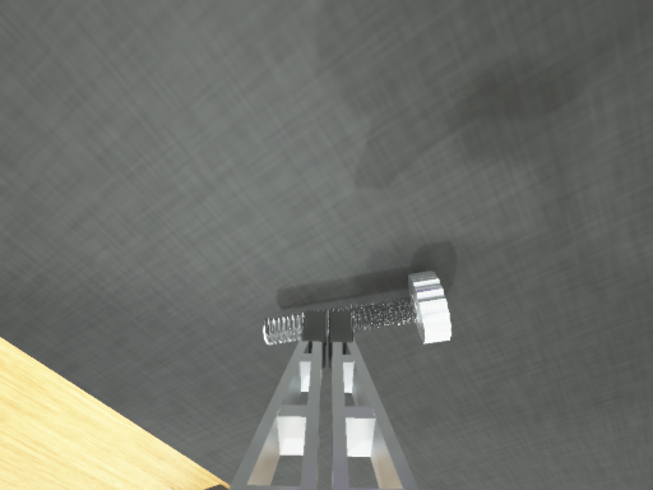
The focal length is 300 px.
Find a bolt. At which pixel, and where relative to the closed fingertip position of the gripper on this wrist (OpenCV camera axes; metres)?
[380,314], offset (0.029, 0.009, 0.054)

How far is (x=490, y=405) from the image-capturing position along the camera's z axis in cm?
23.6

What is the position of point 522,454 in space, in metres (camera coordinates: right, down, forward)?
(0.176, 0.188, 0.269)

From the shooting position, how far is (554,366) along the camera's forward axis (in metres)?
0.214

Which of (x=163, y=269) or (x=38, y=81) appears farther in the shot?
(x=163, y=269)

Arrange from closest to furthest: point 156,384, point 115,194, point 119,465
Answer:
point 115,194
point 156,384
point 119,465

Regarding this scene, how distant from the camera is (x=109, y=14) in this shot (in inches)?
4.82

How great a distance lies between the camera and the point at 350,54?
12.7 centimetres

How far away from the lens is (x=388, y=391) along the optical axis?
0.231 metres

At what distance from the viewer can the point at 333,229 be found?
0.545ft

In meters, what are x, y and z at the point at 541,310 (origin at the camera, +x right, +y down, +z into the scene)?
(0.136, 0.042, 0.190)

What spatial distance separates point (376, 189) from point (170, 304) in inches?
5.91

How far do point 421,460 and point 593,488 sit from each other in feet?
0.588

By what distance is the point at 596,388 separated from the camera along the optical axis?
224 mm

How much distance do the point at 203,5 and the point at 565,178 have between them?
18.3 centimetres

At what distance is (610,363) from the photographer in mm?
211

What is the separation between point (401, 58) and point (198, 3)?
0.085m

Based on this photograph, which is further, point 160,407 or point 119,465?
point 119,465
